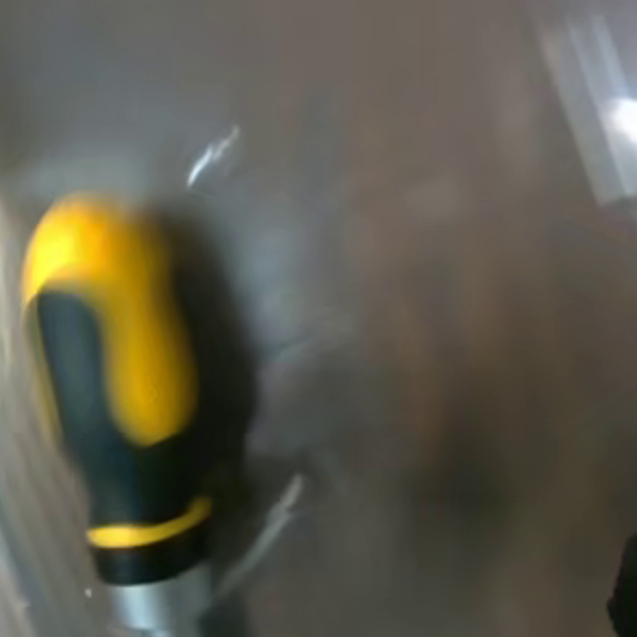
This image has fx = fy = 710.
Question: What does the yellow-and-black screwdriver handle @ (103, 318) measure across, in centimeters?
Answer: 3.0 cm

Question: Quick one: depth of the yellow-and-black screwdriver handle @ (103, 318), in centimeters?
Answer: 13.4 cm

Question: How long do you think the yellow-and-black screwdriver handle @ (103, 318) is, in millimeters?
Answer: 78 mm

